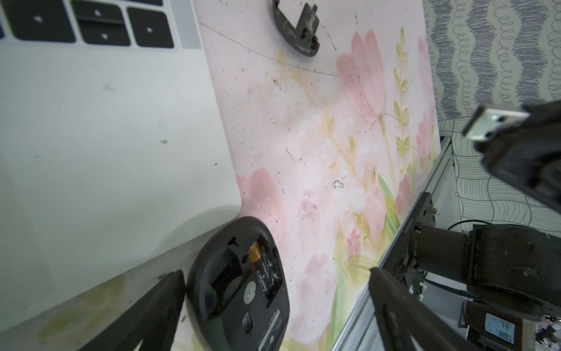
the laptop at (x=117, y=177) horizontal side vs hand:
left
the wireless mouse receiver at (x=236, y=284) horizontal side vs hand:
left
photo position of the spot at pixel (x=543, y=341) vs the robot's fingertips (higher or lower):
lower
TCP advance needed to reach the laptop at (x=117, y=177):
1.6 centimetres
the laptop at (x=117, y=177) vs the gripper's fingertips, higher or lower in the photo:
higher
